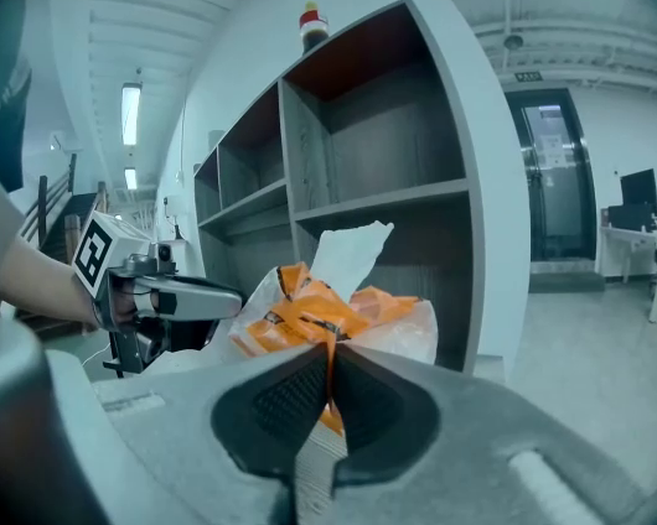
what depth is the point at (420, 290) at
About 319 millimeters from the camera.
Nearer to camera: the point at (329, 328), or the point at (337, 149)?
It's the point at (329, 328).
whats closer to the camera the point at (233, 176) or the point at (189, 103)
the point at (233, 176)
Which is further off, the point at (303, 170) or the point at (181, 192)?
Probably the point at (181, 192).
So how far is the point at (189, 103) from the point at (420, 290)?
The distance is about 2188 millimeters.
